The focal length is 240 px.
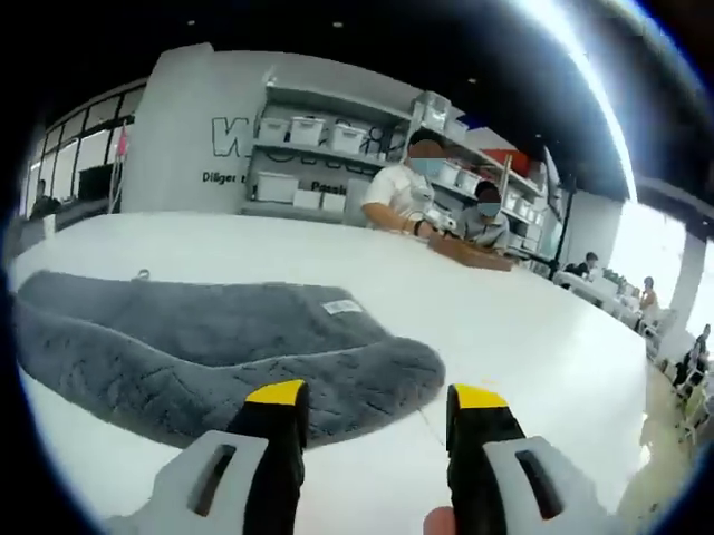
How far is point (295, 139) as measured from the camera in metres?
1.713

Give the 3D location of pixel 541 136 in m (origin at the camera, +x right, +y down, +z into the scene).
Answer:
(2.794, -2.290, 2.529)

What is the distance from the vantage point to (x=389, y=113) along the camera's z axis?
1.888 meters

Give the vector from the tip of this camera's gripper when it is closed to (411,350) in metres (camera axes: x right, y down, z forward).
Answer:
(0.033, 0.021, 0.110)

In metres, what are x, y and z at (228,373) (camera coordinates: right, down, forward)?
(-0.119, 0.081, 0.162)

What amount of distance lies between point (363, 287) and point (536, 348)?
331 millimetres

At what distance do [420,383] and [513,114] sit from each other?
381.5 cm

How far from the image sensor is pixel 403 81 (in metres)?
2.271

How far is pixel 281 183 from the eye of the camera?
2.048 metres

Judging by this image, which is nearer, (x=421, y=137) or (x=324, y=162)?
(x=421, y=137)

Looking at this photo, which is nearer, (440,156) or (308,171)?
(440,156)

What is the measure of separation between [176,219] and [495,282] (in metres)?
1.169

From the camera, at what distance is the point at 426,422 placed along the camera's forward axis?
6.59 inches

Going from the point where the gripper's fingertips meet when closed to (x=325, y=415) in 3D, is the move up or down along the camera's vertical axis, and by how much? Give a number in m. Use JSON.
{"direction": "down", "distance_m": 0.046}

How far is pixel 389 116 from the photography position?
1996mm

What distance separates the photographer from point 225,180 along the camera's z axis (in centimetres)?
208.2

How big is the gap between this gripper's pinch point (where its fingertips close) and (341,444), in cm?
7.0

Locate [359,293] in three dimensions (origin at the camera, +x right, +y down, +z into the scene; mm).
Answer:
(-15, 27, 396)

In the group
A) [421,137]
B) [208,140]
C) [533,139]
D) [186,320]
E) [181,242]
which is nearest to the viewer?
[186,320]

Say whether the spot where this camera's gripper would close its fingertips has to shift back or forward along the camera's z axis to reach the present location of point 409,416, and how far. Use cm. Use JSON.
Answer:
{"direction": "forward", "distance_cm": 4.5}

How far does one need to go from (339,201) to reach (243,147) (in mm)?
1271

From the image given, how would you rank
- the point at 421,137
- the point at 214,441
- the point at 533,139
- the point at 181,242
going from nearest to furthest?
the point at 214,441 → the point at 181,242 → the point at 421,137 → the point at 533,139

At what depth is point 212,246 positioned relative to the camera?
457mm

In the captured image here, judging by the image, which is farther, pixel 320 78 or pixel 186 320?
pixel 320 78

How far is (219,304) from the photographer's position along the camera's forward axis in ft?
0.833

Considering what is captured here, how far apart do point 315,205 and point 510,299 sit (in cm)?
204.6

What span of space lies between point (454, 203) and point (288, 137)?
234.5cm
